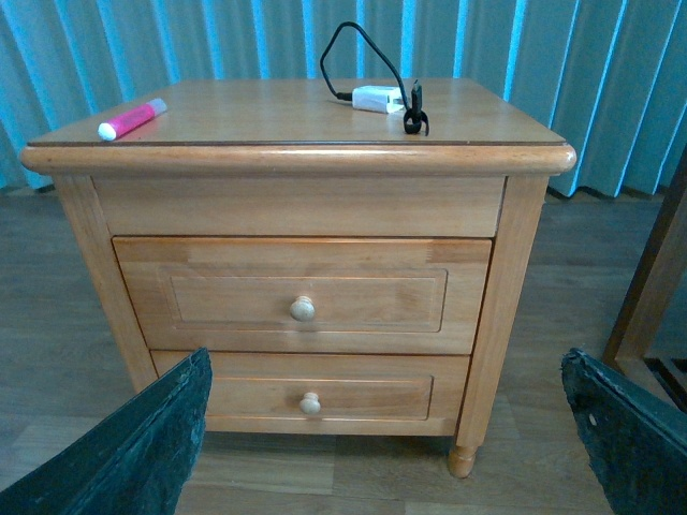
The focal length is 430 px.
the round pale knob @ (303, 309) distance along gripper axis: 271 mm
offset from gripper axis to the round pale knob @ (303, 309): 50 mm to the left, 185 mm down
